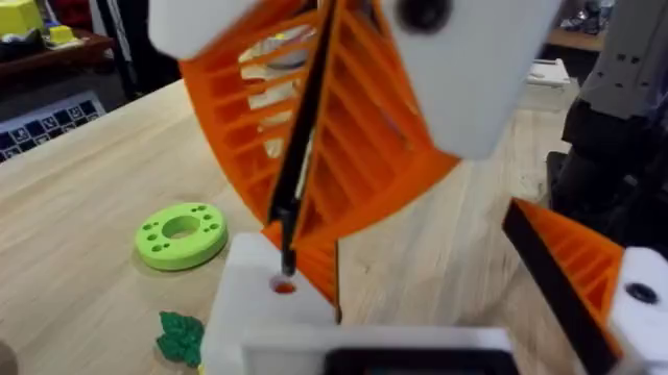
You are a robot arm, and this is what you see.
[INFO] closer one (the thin dark rod at (303, 135), the spot at pixel (129, 52)): the thin dark rod at (303, 135)
[INFO] the holder at (256, 311) camera range: 11.1 centimetres
[INFO] the spot at pixel (422, 341) distance from viewpoint: 8.4 centimetres
[INFO] depth order the spot at pixel (55, 179) vs the spot at pixel (494, 40) - farther: the spot at pixel (55, 179)
[INFO] camera-to-spot at pixel (16, 149) distance: 131.7 centimetres
[INFO] camera depth of the spot at pixel (454, 332): 8.6 centimetres
[INFO] viewer distance to the spot at pixel (385, 33): 9.6 centimetres
